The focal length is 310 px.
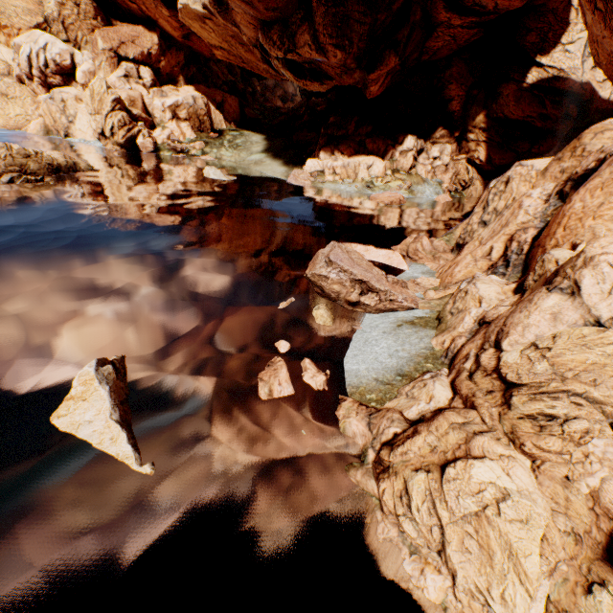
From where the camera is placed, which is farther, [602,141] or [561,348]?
[602,141]

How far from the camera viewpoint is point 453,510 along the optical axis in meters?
5.50

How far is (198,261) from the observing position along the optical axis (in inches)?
651

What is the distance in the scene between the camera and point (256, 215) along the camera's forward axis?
2484cm

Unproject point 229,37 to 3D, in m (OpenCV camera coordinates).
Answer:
(-10.42, -36.30, 41.41)

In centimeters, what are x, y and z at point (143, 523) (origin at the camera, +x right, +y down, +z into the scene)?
(-332, 442, 624)

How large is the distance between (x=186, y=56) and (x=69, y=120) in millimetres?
25102

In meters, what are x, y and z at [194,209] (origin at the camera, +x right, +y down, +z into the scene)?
(-8.91, -7.77, 24.48)

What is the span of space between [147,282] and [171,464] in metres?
9.46

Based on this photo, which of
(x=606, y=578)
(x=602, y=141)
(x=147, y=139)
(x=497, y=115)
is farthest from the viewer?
(x=147, y=139)

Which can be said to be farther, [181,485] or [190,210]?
[190,210]

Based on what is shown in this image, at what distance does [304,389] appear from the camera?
9.70 metres

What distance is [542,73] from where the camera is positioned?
37.2 meters

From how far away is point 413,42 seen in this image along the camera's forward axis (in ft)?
106

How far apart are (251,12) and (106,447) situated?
134 feet

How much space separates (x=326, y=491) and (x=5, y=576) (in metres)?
6.00

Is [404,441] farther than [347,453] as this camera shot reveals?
No

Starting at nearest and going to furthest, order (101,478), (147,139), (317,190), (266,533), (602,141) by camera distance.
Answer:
(266,533) → (101,478) → (602,141) → (317,190) → (147,139)

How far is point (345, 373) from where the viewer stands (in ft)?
34.6

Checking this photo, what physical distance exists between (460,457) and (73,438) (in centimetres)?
895

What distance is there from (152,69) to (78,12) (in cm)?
1313

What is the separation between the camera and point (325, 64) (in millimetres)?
33188

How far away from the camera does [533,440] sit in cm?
585
